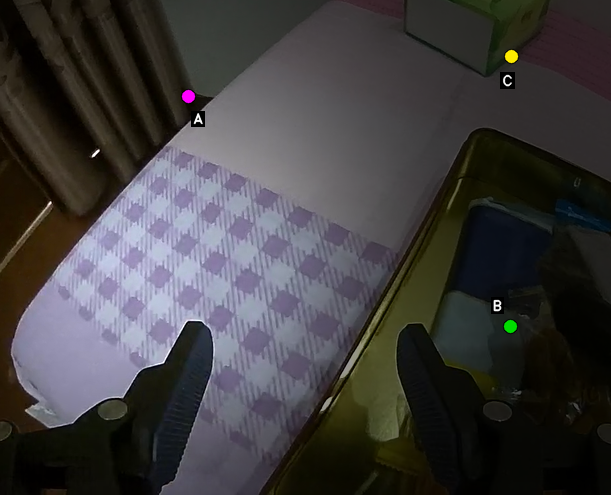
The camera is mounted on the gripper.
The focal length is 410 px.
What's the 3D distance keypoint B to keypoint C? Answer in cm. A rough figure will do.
27 centimetres or so.
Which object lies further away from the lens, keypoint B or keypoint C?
Keypoint C, I'd say.
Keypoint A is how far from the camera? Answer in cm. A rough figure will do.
It's 100 centimetres away.
